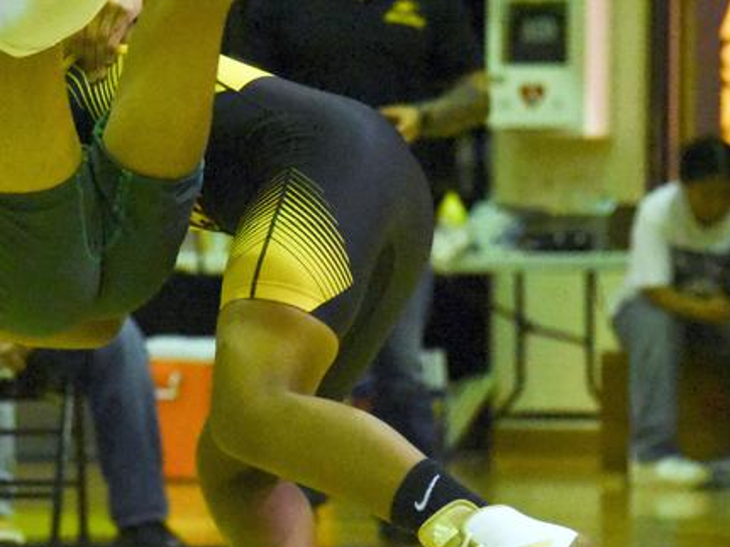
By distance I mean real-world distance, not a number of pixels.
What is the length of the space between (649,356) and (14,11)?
1033 cm

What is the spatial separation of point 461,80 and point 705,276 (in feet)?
14.9

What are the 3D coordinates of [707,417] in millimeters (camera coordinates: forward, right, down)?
(15587, 1071, 451)

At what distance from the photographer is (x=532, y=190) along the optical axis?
18132mm

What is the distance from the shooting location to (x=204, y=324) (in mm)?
18918

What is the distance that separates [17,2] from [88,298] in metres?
0.53

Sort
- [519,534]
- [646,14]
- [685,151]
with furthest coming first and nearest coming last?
[646,14] → [685,151] → [519,534]

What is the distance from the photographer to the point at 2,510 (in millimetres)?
11937

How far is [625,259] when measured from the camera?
1657 centimetres

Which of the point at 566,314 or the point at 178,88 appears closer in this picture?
the point at 178,88

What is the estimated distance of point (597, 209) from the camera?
1782 cm

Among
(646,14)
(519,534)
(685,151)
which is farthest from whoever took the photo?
(646,14)

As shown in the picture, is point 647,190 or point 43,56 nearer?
point 43,56

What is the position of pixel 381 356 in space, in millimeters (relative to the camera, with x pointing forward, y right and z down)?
(10161, 35, 170)

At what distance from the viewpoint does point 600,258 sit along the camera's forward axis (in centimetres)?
1667

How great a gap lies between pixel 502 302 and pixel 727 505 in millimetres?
4991

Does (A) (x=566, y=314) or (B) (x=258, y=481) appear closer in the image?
(B) (x=258, y=481)

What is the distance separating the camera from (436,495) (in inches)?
198

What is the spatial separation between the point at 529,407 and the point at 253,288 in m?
12.9

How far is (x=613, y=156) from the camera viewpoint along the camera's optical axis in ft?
58.7

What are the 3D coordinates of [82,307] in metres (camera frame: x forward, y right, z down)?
(5.33, -0.30, 0.04)

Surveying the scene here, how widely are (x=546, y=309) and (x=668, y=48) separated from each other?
3.50 feet

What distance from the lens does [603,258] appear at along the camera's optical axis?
54.7 ft
